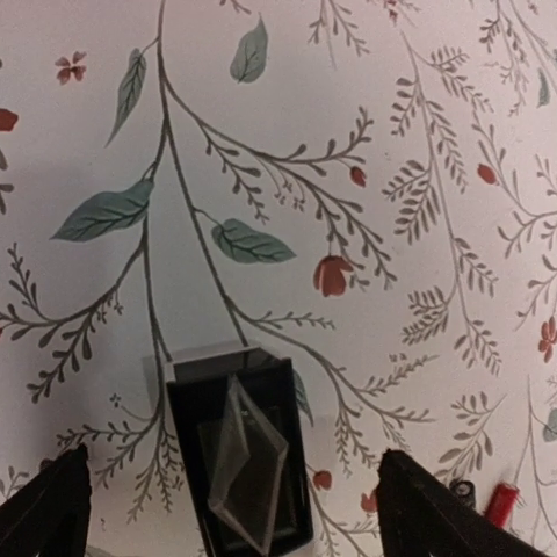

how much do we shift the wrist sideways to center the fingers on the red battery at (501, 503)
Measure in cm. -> right: 11.7 cm
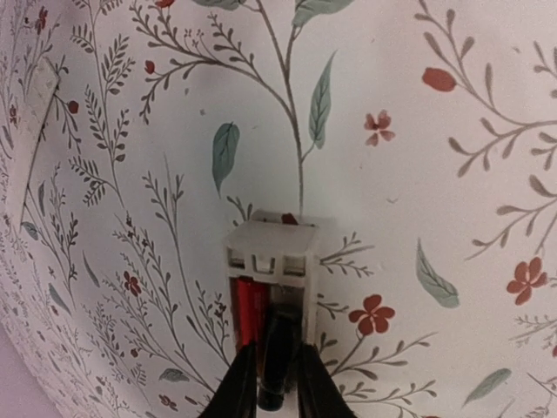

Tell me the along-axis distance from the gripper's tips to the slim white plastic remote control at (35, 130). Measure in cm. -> approximately 8.6 cm
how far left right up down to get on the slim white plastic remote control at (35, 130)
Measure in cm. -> left: 15.4 cm / up: 6.9 cm
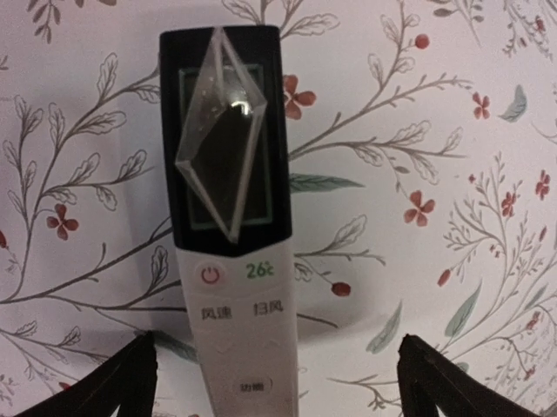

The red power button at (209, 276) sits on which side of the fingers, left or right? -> left
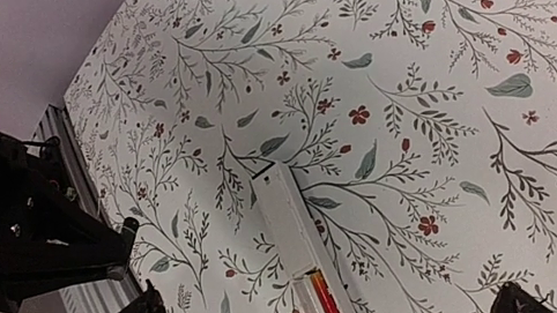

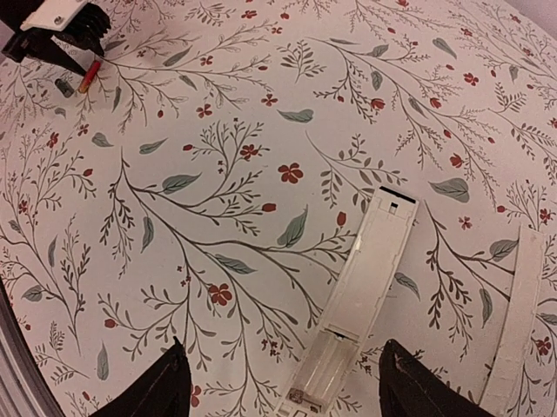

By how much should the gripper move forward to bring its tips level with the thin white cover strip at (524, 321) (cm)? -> approximately 4.2 cm
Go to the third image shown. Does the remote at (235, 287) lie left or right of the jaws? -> left
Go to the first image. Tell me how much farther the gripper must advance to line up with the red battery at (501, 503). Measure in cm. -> approximately 0.8 cm
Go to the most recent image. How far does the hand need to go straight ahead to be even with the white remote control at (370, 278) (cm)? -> approximately 6.2 cm
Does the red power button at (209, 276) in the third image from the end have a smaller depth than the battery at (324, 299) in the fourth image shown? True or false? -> true
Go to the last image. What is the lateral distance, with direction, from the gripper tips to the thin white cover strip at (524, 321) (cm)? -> right: 17.9 cm
